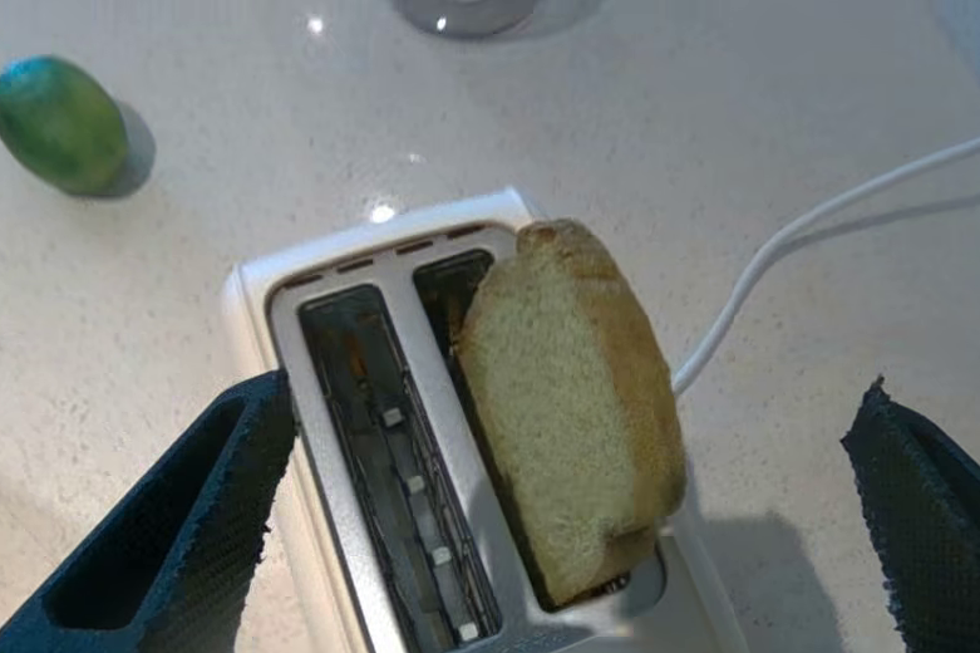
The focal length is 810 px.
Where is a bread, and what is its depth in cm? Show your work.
Position in the image: (569, 410)
Endpoints: (515, 249), (634, 567)
Apparent span = √((634 − 515)² + (567 − 249)²) = 340 px
Real span ≈ 9.5 cm
Depth = focal length × real span / apparent span = 810 × 9.5 / 340 = 22.6 cm
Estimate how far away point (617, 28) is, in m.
0.546
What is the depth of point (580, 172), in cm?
50.3
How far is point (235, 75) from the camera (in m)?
0.516
